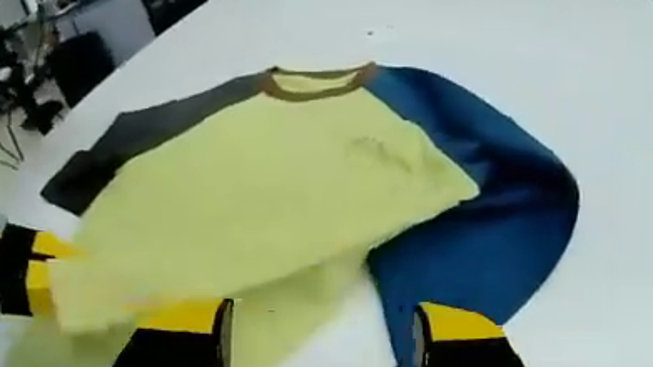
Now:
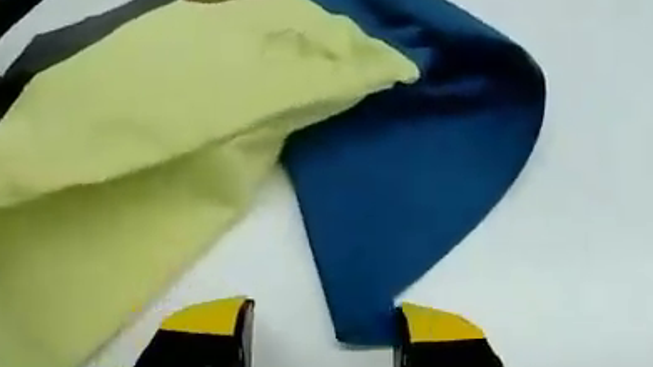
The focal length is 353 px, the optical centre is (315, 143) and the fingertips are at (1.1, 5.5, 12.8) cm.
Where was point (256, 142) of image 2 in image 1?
[343, 258]
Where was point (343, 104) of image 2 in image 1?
[418, 220]
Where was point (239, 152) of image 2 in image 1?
[328, 266]
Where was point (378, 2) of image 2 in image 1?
[443, 111]
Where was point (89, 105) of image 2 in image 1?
[189, 202]
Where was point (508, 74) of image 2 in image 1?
[550, 183]
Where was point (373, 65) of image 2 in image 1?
[441, 183]
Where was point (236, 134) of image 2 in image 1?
[326, 257]
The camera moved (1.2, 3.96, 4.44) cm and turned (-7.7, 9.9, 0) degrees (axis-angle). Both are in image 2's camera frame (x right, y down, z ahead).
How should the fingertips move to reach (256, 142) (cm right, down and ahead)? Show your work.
Match in image 1: (343, 258)
Lens distortion: small
Without the rotation = (343, 258) rotated by (7.7, -9.9, 0) degrees = (282, 207)
Parallax in y = 207 - 142 = 65 px
Pixels from centre = 207 - 143 = 64 px
Depth = (focal length × move down - pixels from centre × move ahead) / parallax = (353 × 3.96 - 64 × 4.44) / 65 = (1397.88 - 284.16) / 65 = 1113.72 / 65 = 17.1 cm
Right of the camera = (x - centre x) × depth / focal length = (256 - 315) × 17.1 / 353 = -2.9 cm
Down from the camera = (y - centre y) × depth / focal length = (142 - 143) × 17.1 / 353 = 0.0 cm
Offset = (right, down, depth) - fingertips = (-2.9, 0.0, 17.1) - (1.1, 5.5, 12.8) = (-4.0, -5.5, 4.3) cm
Is that point where the fingertips would close? no
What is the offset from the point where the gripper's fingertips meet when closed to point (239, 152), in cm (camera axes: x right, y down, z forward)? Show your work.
Match in image 1: (328, 266)
Lens distortion: too large to triangulate
Depth ≈ 17.5 cm
Right of the camera = (x - centre x) × depth / focal length = (239 - 315) × 17.5 / 353 = -3.8 cm
Down from the camera = (y - centre y) × depth / focal length = (152 - 143) × 17.5 / 353 = 0.4 cm
Offset = (right, down, depth) - fingertips = (-3.8, 0.4, 17.5) - (1.1, 5.5, 12.8) = (-4.9, -5.1, 4.7) cm
Is that point where the fingertips would close? no
